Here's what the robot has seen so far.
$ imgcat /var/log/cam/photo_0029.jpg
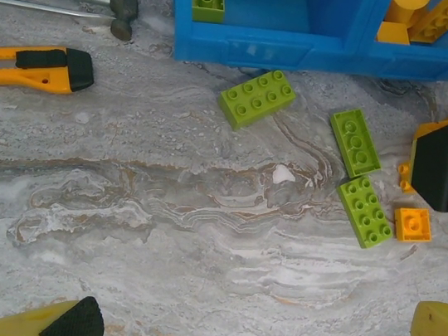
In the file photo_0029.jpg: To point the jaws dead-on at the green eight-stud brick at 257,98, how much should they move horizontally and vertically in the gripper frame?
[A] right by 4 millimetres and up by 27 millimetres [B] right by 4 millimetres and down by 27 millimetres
A
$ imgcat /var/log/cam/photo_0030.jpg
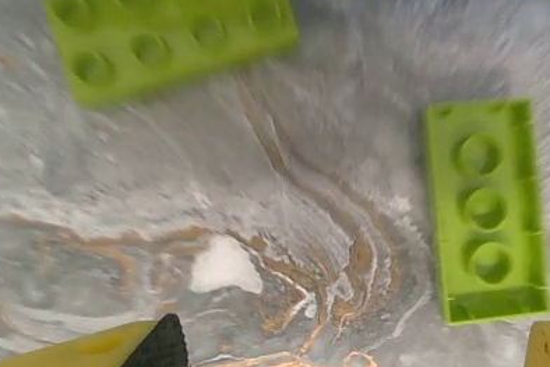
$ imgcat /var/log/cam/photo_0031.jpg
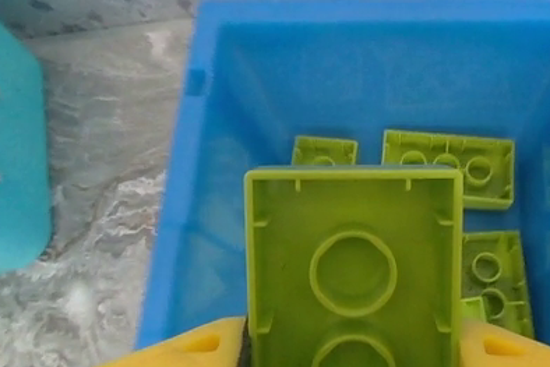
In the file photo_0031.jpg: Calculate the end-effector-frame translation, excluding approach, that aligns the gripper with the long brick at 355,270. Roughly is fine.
right by 1 millimetre and up by 19 millimetres
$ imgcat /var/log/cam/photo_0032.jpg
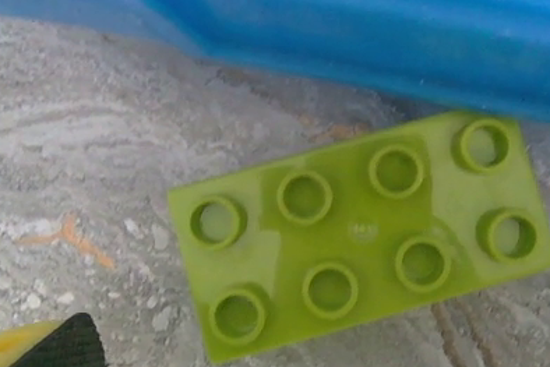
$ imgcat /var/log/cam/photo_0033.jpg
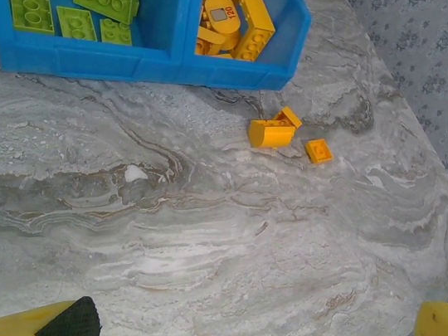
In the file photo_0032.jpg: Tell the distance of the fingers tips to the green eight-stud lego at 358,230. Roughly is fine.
20 millimetres
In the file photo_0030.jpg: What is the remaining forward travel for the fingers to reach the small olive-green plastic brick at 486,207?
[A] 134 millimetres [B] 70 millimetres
B
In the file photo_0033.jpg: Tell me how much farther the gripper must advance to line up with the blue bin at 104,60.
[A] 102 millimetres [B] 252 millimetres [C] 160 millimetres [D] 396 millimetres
B
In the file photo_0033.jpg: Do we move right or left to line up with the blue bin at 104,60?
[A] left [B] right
A
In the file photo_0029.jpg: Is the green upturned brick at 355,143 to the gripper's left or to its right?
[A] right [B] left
A
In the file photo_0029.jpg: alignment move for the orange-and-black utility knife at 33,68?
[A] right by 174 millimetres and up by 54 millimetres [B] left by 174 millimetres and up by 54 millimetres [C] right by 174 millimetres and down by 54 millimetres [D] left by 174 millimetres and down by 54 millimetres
B
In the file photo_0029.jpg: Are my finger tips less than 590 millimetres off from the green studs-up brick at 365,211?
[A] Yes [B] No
A
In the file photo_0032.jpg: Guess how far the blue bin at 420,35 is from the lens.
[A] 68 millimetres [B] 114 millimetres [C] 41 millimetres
A
